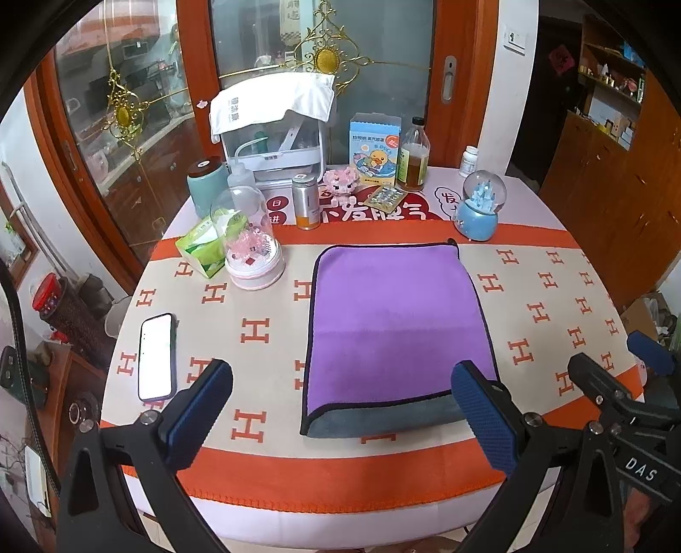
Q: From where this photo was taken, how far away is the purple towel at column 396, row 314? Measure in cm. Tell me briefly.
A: It's roughly 40.6 centimeters from the lens.
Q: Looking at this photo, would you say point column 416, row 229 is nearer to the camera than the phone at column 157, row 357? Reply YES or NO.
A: NO
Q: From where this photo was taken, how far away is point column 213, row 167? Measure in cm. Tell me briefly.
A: Estimated at 50.3 centimeters.
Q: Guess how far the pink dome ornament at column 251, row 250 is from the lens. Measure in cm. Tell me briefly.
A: The camera is 41.4 centimeters from the pink dome ornament at column 251, row 250.
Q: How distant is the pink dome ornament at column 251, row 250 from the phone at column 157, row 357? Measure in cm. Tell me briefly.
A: It comes to 24.6 centimeters.
